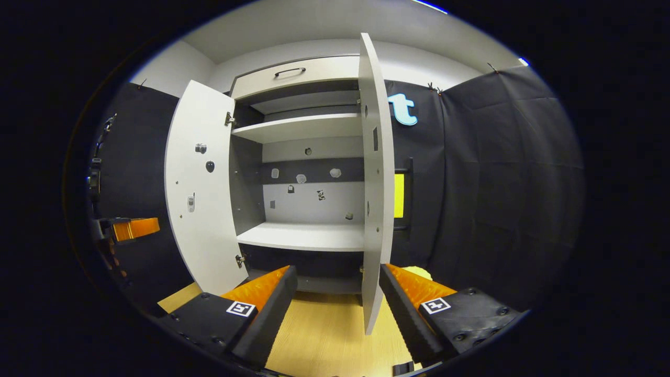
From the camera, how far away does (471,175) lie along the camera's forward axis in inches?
27.57

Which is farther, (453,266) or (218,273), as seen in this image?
(453,266)

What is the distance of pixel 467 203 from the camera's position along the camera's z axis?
0.731 meters

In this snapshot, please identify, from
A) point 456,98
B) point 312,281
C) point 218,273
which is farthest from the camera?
point 456,98

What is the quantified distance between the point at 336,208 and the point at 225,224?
0.422m

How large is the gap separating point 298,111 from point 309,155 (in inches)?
9.79

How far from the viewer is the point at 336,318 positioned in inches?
16.08

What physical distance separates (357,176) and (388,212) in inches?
18.66

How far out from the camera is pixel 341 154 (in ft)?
2.113

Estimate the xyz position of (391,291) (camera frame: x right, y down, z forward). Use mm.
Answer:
(42, 85, 102)

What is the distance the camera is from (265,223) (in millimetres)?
673

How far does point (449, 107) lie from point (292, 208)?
3.699ft

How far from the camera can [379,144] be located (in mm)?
195

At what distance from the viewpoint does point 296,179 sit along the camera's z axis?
26.48 inches

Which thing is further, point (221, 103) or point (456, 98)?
point (456, 98)

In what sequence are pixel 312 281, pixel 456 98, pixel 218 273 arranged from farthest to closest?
1. pixel 456 98
2. pixel 312 281
3. pixel 218 273

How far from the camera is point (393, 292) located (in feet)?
0.315

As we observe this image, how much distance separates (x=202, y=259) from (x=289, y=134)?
1.852ft

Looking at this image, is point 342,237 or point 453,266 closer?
point 342,237

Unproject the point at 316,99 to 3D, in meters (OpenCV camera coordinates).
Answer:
(-0.076, -0.418, 0.570)

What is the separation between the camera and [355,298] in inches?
20.28

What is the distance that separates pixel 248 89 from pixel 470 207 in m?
1.209

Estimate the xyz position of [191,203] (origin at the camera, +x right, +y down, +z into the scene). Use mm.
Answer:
(-379, 32, 318)
